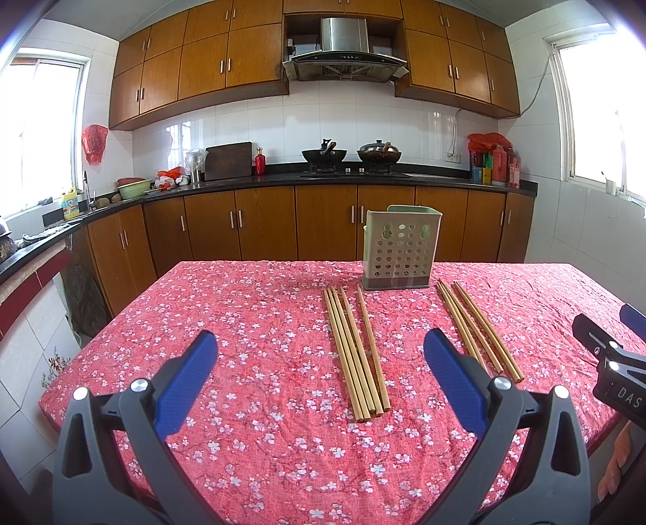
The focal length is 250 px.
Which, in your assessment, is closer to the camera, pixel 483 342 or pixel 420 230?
pixel 483 342

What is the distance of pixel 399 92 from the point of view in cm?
156.0

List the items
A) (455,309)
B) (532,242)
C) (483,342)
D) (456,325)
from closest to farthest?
(483,342) < (456,325) < (455,309) < (532,242)

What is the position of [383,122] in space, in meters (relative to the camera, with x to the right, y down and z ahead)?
(0.500, -1.153, 1.754)

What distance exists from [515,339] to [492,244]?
1.661 m

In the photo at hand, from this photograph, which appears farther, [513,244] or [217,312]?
[513,244]

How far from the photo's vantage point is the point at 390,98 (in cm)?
167.1

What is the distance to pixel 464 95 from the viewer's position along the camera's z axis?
1326 mm

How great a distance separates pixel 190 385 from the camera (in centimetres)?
7.8

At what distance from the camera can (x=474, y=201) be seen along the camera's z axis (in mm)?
1445

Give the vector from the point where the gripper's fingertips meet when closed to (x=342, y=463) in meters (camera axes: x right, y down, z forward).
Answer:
(0.017, 0.130, 0.026)

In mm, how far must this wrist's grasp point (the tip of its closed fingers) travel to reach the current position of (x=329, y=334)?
202

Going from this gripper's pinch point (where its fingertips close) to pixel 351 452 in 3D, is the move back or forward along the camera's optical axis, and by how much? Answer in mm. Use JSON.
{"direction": "forward", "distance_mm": 35}

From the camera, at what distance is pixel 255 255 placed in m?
1.576

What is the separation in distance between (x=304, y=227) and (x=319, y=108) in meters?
1.042

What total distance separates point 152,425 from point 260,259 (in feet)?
5.183

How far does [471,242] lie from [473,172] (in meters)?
0.699

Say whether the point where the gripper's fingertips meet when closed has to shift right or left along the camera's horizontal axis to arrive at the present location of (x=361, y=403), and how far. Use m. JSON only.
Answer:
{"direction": "right", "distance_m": 0.039}

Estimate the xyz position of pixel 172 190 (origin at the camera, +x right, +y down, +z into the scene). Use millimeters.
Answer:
(-1141, -560, 1582)

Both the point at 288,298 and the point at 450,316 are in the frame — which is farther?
the point at 288,298

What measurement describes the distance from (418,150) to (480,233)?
2.846 feet

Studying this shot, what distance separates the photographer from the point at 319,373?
0.259 metres

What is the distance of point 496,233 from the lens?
1531 millimetres

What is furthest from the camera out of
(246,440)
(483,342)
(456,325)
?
(456,325)

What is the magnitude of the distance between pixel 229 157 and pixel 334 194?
992 millimetres

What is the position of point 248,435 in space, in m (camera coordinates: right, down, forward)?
(-0.067, 0.156, 0.179)

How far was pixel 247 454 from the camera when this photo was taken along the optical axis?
0.159m
